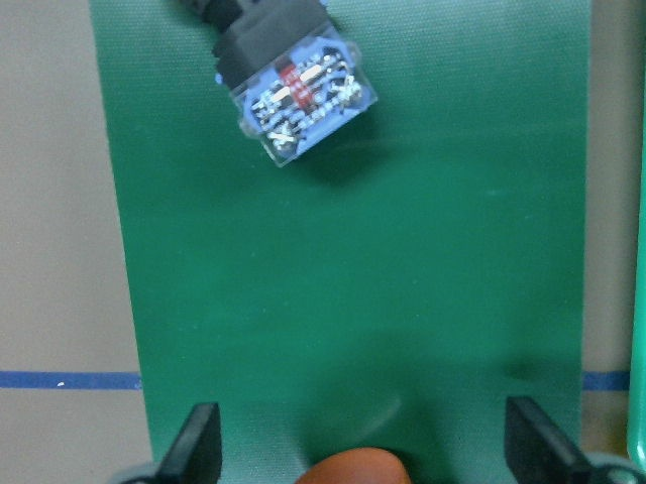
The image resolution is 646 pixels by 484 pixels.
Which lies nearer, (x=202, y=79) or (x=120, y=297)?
(x=202, y=79)

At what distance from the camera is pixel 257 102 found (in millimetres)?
132

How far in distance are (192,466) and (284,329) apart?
0.05m

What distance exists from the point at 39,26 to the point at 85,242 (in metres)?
0.10

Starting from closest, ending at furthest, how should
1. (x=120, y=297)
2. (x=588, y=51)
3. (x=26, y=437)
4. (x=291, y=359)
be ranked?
(x=588, y=51) < (x=291, y=359) < (x=120, y=297) < (x=26, y=437)

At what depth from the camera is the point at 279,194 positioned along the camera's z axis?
5.94 inches

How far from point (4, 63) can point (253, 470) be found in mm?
217

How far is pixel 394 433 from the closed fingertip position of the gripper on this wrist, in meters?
0.01

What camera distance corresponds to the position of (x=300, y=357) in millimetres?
161

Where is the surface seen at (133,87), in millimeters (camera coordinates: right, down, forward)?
(-60, -49, 148)

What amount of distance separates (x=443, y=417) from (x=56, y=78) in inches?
8.85

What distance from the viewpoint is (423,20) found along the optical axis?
137 millimetres

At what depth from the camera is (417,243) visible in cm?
14.9

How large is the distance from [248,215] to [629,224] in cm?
16.2

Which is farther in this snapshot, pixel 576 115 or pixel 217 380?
pixel 217 380

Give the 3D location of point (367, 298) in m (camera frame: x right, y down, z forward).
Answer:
(0.014, 0.019, 0.154)

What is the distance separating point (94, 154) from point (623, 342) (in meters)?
0.26

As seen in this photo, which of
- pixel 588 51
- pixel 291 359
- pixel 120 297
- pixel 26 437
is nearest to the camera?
pixel 588 51

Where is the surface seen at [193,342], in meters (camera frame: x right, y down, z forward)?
(-0.046, 0.035, 0.163)

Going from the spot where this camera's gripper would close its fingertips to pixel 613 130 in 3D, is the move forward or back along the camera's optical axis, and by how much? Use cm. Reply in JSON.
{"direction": "forward", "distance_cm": 3.5}

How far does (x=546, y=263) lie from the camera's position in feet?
0.48

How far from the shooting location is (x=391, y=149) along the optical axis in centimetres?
14.5

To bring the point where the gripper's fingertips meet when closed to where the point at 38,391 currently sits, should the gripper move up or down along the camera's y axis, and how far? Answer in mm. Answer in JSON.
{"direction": "down", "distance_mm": 23}

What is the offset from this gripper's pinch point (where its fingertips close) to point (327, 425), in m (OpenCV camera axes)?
(-0.011, 0.006, 0.004)

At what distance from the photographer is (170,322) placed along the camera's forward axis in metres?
0.16

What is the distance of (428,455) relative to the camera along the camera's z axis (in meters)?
0.16
